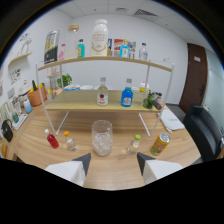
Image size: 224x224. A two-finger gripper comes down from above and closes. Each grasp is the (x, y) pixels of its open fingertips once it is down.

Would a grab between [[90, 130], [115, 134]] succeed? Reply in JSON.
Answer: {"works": true}

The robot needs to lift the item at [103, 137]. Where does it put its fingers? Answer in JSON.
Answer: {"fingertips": [[89, 133], [115, 132]]}

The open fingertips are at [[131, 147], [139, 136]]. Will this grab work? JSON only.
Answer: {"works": true}

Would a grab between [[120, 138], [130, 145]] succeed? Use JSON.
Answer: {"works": false, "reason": "misses"}

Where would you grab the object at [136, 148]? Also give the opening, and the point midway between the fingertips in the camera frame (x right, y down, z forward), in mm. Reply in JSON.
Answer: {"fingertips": [[128, 139], [141, 144]], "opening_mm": 52, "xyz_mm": [78, 102, 282]}

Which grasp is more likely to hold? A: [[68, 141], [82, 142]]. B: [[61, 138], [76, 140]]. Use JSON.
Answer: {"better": "B", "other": "finger_hits_object"}

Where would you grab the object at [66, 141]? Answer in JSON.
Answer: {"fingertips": [[62, 139], [75, 139]]}

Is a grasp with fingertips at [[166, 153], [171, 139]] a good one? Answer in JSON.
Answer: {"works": false, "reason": "slips"}

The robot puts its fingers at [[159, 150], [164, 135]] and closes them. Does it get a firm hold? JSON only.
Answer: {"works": true}

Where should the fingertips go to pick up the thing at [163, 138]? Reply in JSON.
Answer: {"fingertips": [[158, 134], [164, 151]]}

